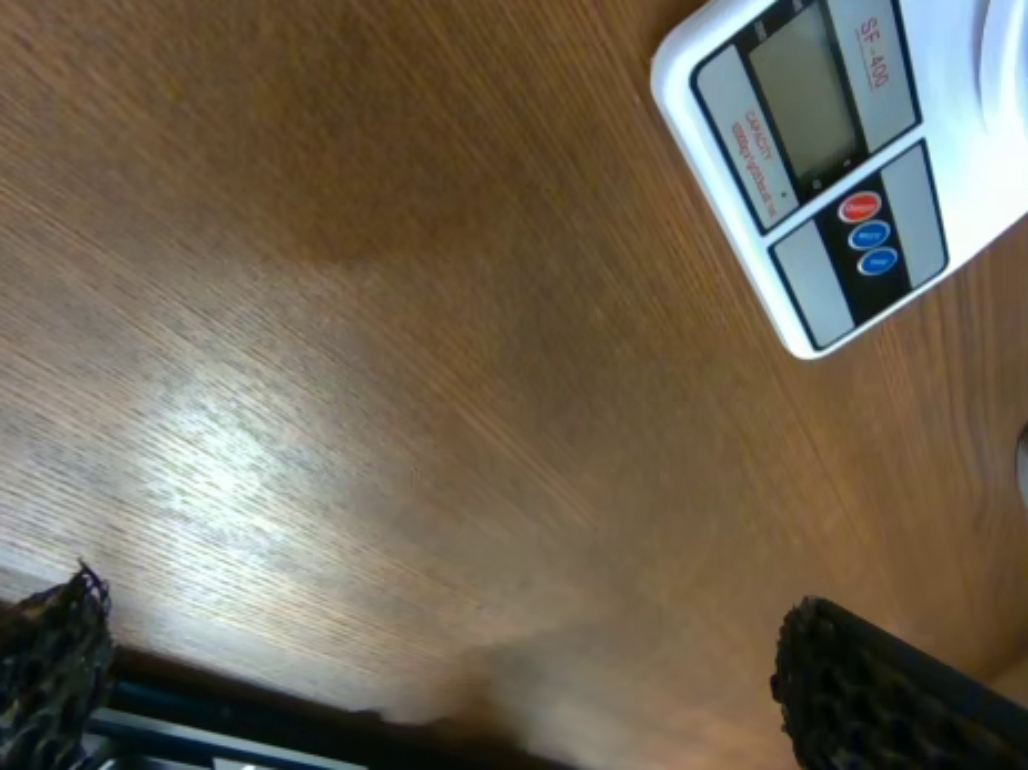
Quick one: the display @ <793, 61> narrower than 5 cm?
yes
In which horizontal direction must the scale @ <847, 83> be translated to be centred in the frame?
left
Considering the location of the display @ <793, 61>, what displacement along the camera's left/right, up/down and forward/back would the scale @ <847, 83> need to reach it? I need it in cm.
1.9 to the left, 0.2 up, 0.9 back
